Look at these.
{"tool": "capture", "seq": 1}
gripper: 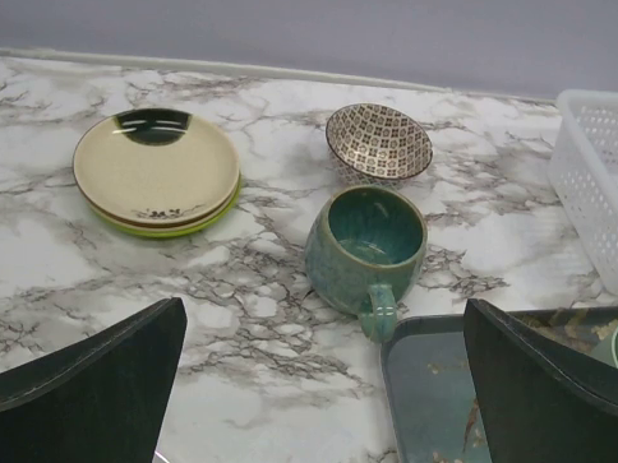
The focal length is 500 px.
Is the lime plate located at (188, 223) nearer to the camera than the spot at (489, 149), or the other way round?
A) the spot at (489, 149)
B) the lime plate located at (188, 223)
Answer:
B)
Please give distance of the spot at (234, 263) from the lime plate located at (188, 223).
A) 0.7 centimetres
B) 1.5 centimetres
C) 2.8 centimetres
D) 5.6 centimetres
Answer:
D)
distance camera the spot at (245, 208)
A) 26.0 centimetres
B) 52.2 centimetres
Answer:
B)
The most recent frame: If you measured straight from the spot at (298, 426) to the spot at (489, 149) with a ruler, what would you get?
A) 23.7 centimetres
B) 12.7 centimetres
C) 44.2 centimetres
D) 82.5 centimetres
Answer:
C)
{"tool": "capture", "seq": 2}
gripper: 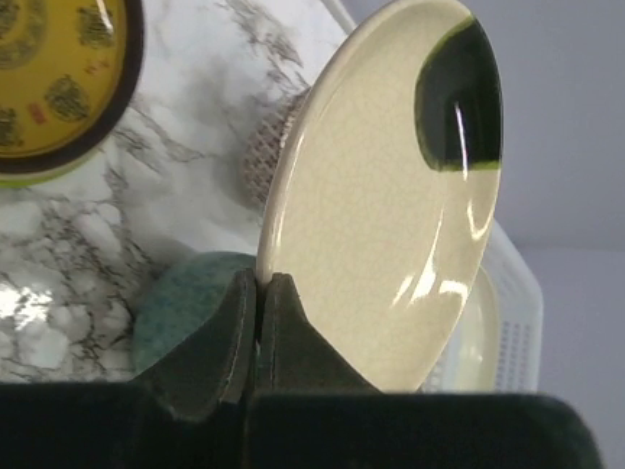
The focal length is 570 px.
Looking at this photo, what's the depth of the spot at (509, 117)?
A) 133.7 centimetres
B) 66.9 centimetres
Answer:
B)
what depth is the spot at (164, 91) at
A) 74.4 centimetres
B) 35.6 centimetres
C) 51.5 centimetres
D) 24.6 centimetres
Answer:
B)
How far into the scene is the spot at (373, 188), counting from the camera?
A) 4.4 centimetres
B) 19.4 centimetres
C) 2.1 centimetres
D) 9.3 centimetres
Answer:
B)
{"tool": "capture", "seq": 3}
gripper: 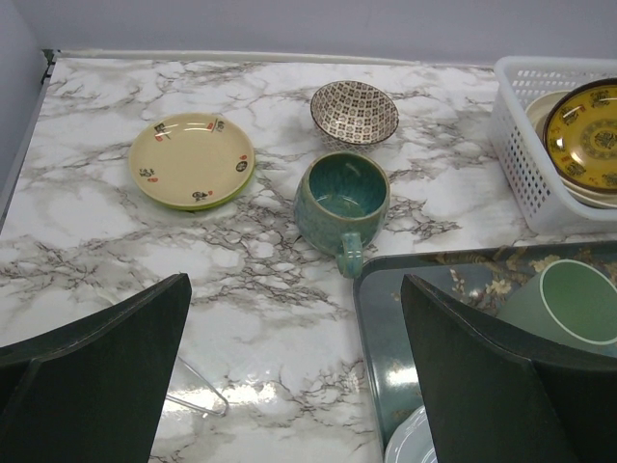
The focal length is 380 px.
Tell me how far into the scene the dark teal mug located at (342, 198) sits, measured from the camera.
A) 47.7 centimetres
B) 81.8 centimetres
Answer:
A)
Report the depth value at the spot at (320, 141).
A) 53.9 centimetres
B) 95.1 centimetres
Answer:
A)
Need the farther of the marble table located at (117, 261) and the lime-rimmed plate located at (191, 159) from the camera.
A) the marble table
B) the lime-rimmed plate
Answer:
B)
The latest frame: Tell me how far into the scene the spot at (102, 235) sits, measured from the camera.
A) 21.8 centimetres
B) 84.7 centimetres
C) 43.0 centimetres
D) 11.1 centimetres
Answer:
C)
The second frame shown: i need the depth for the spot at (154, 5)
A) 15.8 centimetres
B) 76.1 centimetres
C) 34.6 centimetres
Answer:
C)
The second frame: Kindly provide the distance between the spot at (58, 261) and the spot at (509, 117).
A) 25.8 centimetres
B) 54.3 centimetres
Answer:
B)
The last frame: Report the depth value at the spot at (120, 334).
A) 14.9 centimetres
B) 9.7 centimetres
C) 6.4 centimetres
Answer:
B)
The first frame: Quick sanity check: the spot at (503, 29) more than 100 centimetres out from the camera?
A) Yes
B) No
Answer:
B)
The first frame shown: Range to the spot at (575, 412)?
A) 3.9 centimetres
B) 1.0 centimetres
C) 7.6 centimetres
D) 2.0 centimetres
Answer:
C)
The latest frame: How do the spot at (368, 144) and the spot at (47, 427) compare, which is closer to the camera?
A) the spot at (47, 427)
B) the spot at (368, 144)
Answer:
A)
